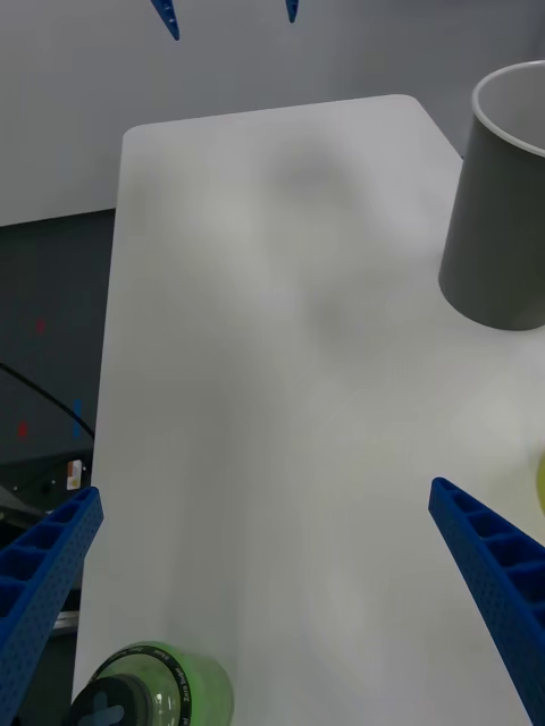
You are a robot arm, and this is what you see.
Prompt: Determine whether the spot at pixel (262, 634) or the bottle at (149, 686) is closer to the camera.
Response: The bottle at (149, 686) is nearer.

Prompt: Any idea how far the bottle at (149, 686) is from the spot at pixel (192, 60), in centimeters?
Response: Estimated: 179.5 cm.

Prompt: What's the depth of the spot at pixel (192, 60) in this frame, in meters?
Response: Roughly 1.516 m from the viewpoint.

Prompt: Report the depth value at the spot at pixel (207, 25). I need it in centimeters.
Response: I'd say 144.5 cm.

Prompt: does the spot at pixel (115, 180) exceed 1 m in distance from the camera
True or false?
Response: true

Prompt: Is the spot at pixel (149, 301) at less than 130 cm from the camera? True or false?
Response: true

